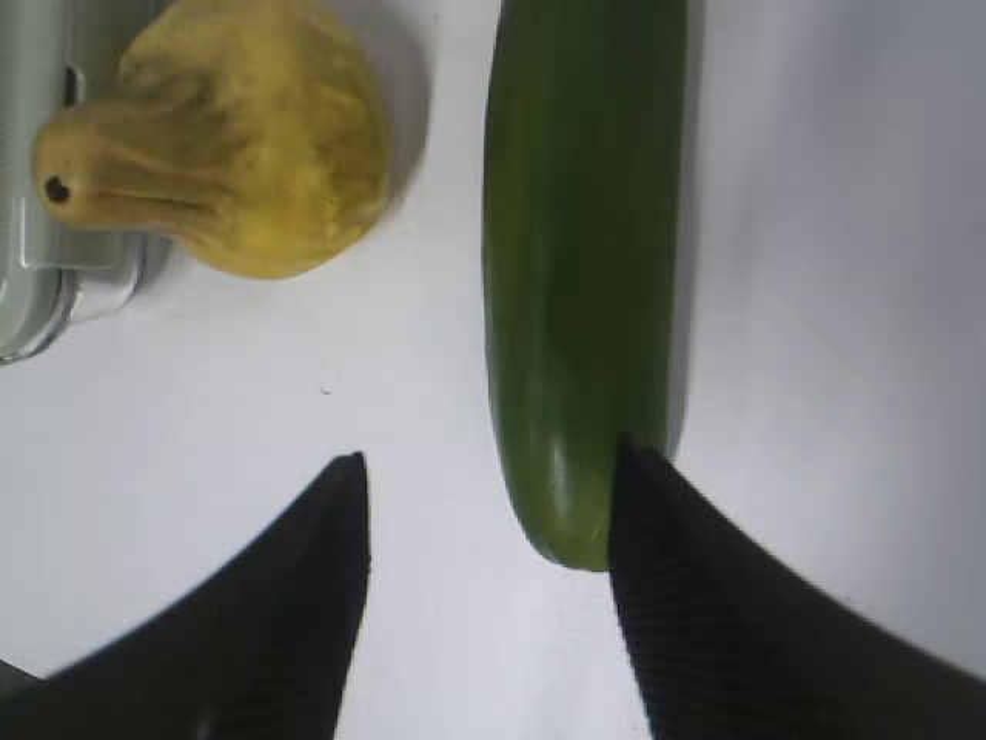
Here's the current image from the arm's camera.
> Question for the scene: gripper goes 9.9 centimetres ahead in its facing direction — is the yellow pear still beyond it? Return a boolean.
false
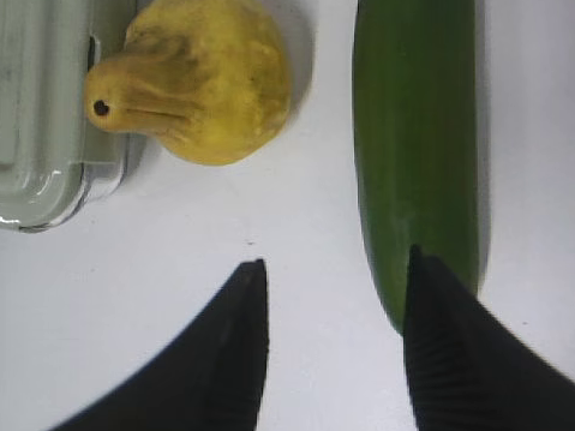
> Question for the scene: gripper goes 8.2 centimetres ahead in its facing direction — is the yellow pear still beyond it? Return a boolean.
true
